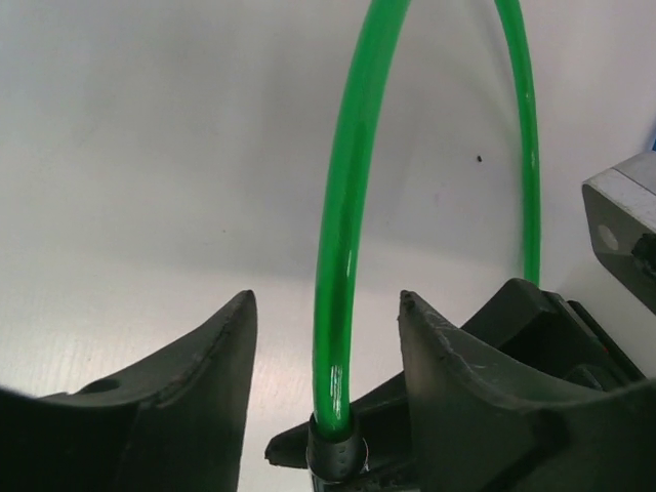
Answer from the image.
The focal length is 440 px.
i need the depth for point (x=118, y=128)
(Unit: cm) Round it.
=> 22 cm
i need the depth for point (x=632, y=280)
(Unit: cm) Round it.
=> 14 cm
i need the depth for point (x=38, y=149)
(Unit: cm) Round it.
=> 21 cm
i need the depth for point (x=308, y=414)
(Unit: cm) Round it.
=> 30 cm
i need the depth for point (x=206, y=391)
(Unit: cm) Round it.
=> 8 cm
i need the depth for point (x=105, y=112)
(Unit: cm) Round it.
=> 22 cm
